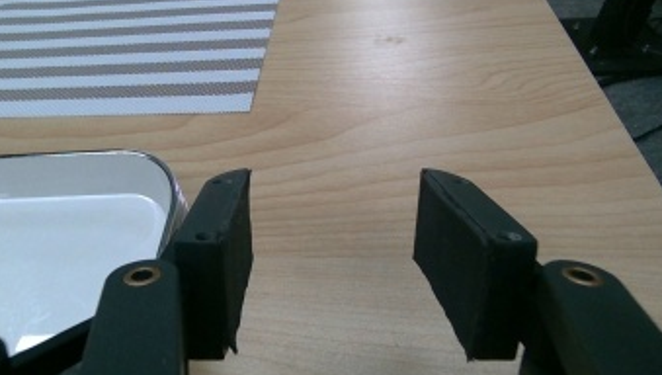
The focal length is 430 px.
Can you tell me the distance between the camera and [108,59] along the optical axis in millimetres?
255

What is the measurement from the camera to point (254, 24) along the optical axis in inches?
10.71

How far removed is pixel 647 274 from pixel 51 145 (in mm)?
261

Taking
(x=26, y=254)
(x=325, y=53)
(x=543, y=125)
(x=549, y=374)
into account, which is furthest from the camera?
(x=325, y=53)

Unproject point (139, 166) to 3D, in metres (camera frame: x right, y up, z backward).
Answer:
(-0.076, 0.008, -0.163)

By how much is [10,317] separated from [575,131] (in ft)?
0.781

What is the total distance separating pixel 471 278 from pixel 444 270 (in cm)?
1.1

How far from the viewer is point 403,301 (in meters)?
0.147

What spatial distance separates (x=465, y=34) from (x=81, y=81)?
0.753ft

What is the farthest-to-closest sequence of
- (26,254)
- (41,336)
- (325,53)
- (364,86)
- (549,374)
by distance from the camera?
(325,53) > (364,86) > (26,254) > (41,336) > (549,374)

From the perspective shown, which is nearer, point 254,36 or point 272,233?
point 272,233

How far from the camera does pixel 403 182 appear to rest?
0.181m

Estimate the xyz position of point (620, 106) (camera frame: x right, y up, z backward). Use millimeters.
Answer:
(822, 232, -1261)

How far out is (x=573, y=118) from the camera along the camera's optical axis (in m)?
0.201

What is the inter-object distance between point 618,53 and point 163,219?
158.3 cm

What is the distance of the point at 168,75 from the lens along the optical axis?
0.240 m

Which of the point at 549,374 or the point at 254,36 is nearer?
the point at 549,374

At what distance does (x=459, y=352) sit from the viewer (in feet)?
0.445

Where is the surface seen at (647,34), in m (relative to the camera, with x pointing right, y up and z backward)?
(1.007, 0.491, -1.413)

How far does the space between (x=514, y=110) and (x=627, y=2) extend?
138.0cm

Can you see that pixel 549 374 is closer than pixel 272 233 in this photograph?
Yes

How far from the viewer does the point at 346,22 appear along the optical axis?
0.874ft

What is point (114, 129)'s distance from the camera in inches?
8.34
